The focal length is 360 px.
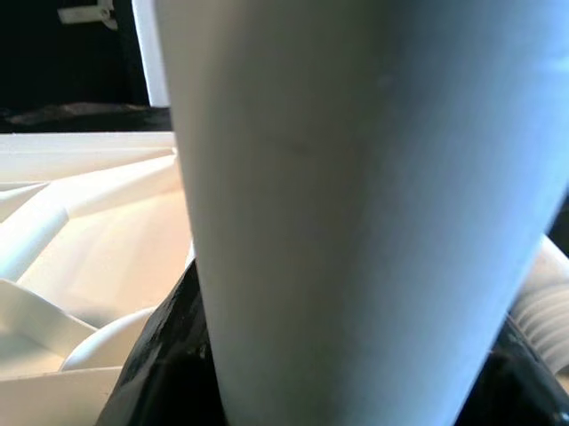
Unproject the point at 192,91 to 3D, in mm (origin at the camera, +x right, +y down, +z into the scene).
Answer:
(-13, -16, 49)

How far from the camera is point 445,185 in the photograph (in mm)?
47

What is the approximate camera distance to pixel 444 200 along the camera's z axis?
4.7cm

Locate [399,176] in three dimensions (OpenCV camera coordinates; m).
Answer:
(0.015, -0.004, 0.046)

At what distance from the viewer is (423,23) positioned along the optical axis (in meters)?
0.040

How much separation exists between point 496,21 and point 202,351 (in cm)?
6.2

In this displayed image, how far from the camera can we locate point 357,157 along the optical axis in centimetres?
4.6

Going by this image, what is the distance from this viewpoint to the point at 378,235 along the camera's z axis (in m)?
0.049

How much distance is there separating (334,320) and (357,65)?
0.037 m

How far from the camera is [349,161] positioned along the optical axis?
46 mm

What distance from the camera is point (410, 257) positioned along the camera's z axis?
0.165 ft

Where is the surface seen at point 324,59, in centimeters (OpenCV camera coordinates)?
(0.5, -1.8, 4.2)

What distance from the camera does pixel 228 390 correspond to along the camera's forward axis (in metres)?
0.061

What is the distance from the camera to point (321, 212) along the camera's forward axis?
1.94 inches

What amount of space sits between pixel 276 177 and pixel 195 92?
1.6cm
